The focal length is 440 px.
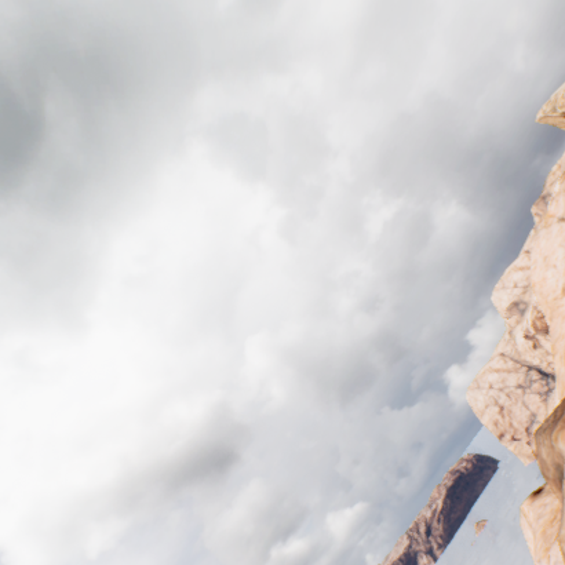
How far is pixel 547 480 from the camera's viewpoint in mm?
15291

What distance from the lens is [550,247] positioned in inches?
1006

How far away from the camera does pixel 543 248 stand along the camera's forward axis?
2619 centimetres

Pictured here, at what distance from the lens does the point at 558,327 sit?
23594 millimetres

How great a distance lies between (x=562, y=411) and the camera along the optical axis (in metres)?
15.1

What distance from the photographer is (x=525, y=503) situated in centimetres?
3081

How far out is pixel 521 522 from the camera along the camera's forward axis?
3318cm
